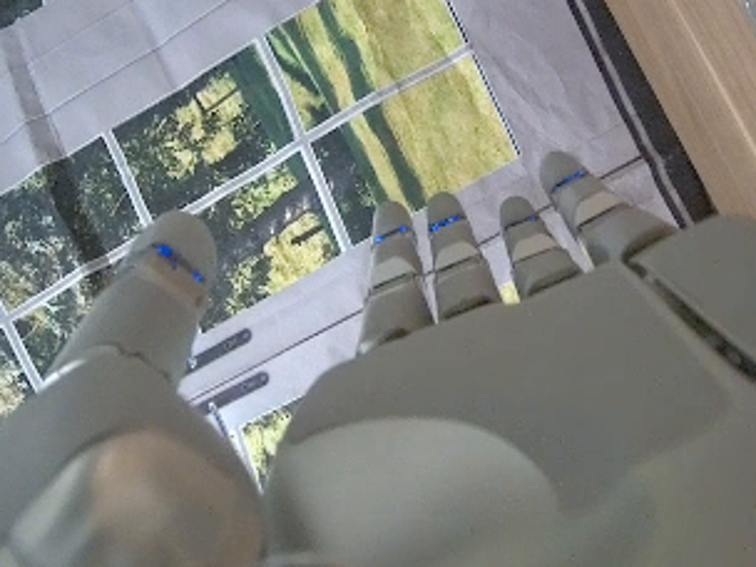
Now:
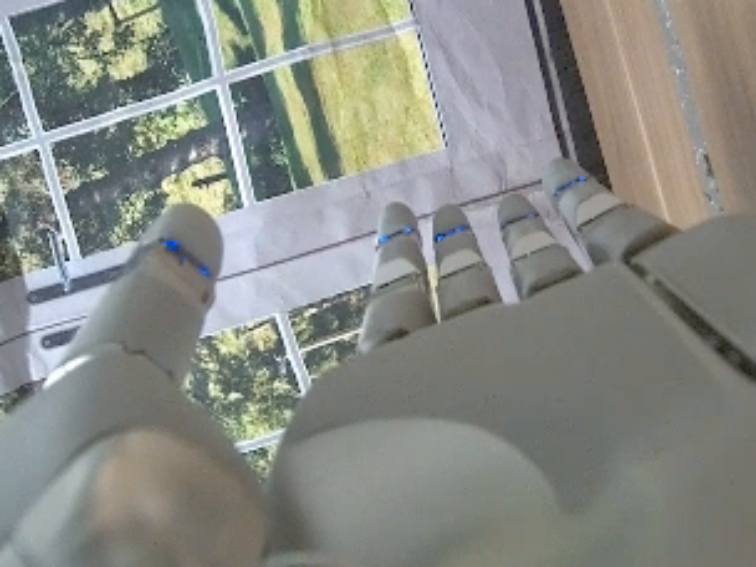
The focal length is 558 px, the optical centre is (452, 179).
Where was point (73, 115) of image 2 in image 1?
[178, 203]
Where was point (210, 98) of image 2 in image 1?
[295, 159]
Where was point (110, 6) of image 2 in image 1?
[196, 98]
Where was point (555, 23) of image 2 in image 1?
[601, 15]
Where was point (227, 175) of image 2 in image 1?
[322, 226]
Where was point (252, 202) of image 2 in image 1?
[349, 247]
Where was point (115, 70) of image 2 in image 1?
[208, 155]
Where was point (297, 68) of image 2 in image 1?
[369, 114]
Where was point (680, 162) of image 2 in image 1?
out of view
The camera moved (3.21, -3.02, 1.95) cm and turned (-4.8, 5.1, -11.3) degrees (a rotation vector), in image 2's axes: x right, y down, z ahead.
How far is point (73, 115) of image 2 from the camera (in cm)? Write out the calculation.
Same point in image 1: (178, 203)
Lens distortion: small
With the camera's turn undone = (178, 203) rotated by (4.8, -5.1, 11.3) degrees = (118, 94)
Parallax in x = 118 − 73 = 45 px
Pixels from centre = 118 − 452 = -334 px
Depth = (focal length × move right − pixels from centre × move ahead) / parallax = (558 × 3.21 − (-334) × 1.95) / 45 = (1791.18 − (-651.3)) / 45 = 2442.48 / 45 = 54.3 cm
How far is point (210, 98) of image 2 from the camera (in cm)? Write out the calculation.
Same point in image 1: (295, 159)
Lens distortion: small
With the camera's turn undone = (295, 159) rotated by (4.8, -5.1, 11.3) degrees = (251, 74)
Parallax in x = 251 − 210 = 41 px
Pixels from centre = 251 − 452 = -201 px
Depth = (focal length × move right − pixels from centre × move ahead) / parallax = (558 × 3.21 − (-201) × 1.95) / 41 = (1791.18 − (-391.95)) / 41 = 2183.13 / 41 = 53.2 cm
